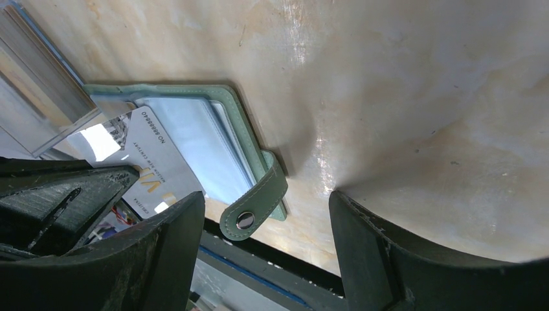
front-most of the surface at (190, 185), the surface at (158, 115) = The surface at (158, 115).
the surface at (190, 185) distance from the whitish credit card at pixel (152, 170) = 33 mm.
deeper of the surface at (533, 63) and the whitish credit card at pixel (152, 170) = The whitish credit card at pixel (152, 170).
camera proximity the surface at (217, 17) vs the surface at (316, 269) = The surface at (217, 17).
